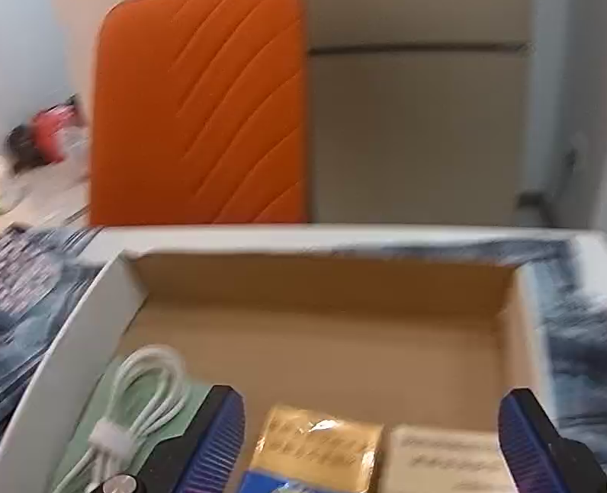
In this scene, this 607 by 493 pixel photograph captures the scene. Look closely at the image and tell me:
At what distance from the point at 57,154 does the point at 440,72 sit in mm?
2446

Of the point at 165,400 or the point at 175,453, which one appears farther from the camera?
the point at 165,400

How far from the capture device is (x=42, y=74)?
8.884 ft

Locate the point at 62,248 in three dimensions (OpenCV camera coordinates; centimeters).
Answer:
(-20.8, -0.1, 36.5)

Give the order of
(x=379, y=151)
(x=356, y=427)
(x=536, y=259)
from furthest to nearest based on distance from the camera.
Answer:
(x=379, y=151)
(x=536, y=259)
(x=356, y=427)

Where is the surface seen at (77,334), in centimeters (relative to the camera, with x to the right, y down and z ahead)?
(-13.0, 4.8, 24.2)

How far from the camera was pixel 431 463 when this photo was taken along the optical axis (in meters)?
0.167

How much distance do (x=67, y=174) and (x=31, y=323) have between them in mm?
2449

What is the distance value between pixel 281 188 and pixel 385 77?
0.507 meters

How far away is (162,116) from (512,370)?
1.629ft

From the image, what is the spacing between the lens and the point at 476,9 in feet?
2.468

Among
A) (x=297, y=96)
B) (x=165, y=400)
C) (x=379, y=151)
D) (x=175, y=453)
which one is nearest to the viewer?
(x=175, y=453)

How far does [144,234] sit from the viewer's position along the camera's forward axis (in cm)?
38.8

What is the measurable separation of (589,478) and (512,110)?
0.933 meters

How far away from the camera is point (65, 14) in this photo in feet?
4.541

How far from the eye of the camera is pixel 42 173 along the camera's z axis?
2.533m

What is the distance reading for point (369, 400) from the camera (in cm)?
21.9

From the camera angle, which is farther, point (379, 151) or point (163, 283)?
point (379, 151)

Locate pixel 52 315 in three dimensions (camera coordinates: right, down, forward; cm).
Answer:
(-18.6, 4.7, 30.7)

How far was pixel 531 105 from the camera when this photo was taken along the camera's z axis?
133.3 centimetres

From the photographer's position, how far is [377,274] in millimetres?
246

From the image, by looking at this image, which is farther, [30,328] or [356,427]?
[30,328]

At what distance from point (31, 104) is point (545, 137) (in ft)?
9.997
